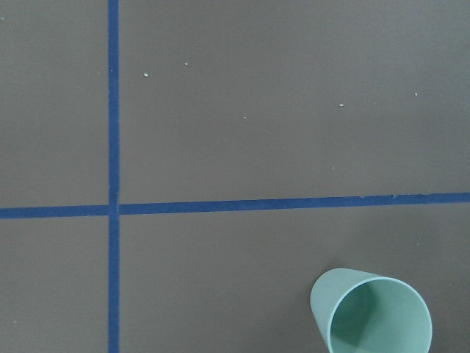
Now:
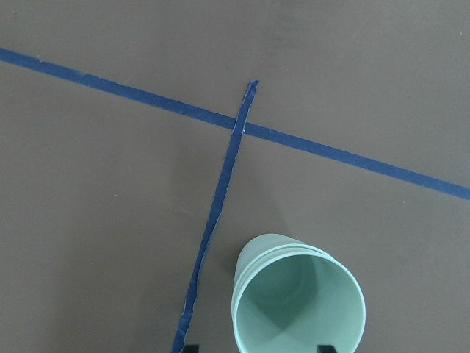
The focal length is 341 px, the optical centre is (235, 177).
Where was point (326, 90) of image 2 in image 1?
out of view
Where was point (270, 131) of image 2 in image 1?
out of view
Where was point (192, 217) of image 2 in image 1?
out of view
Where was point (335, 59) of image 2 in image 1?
out of view
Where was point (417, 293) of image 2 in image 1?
out of view
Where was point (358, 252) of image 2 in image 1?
out of view
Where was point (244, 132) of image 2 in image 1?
out of view
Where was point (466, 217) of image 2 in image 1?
out of view
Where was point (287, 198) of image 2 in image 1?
out of view
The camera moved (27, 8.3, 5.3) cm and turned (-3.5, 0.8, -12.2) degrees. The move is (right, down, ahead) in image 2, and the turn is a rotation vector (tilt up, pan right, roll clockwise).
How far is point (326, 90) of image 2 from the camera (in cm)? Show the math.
Match in image 1: out of view, so can't triangulate
Depth by eye ≈ 29.8 cm
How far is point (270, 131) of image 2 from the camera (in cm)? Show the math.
Match in image 1: out of view, so can't triangulate
Depth by eye ≈ 29.5 cm
